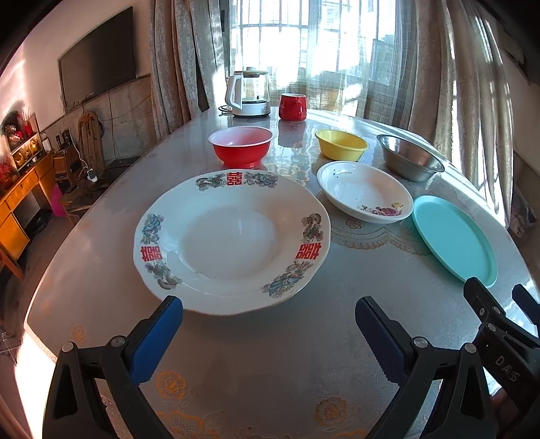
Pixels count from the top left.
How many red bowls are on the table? There is one red bowl.
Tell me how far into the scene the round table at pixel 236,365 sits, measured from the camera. Roughly 13.5 centimeters.
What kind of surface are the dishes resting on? They are resting on a smooth grey tabletop.
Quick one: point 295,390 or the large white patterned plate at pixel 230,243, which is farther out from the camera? The large white patterned plate at pixel 230,243, I'd say.
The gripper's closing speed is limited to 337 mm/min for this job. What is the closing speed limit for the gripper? 337 mm/min
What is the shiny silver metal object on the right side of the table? It is a metal bowl.
